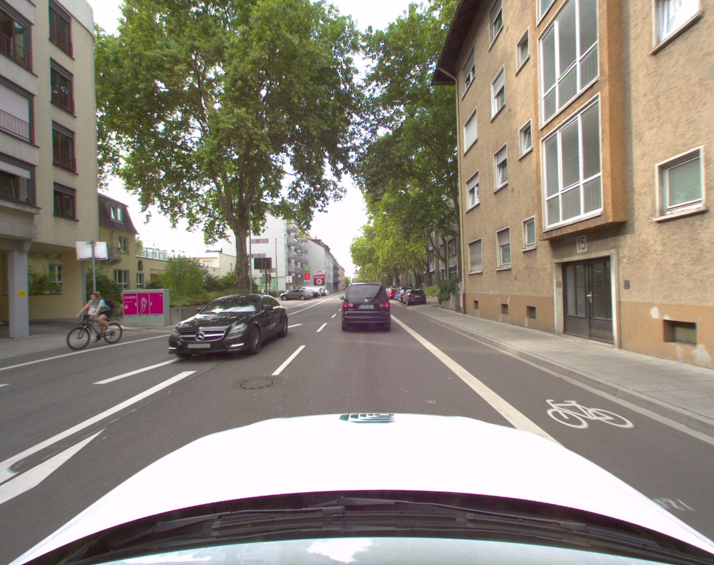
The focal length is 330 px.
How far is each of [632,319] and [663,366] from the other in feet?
5.06

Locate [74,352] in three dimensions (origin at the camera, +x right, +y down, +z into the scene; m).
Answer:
(-8.08, 1.97, 9.71)

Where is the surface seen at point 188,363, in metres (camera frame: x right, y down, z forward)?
(-3.50, 1.67, 7.03)

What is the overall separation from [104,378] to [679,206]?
34.7 ft

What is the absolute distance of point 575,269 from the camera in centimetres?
902

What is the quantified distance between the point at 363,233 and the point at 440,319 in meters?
41.5

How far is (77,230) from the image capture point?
15698 mm

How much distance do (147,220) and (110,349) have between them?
17.0 meters

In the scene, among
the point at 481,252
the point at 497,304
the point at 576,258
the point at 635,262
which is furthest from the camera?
the point at 481,252

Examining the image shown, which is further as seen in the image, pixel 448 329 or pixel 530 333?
pixel 448 329

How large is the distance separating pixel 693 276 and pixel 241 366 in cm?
796

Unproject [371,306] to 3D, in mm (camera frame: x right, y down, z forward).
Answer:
(502, 793, 11051)

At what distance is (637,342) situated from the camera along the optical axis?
643cm

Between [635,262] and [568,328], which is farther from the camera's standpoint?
[568,328]

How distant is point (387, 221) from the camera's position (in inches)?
1809

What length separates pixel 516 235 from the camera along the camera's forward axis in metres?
11.2

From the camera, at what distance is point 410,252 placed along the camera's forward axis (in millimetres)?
44774

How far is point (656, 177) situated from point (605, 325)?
126 inches

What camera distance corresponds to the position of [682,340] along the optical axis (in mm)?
5656

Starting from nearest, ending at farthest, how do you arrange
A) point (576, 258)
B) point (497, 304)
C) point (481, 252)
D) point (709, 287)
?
point (709, 287) → point (576, 258) → point (497, 304) → point (481, 252)

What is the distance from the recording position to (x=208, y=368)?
6514 mm

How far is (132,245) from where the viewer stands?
116 feet

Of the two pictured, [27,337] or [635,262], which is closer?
[635,262]
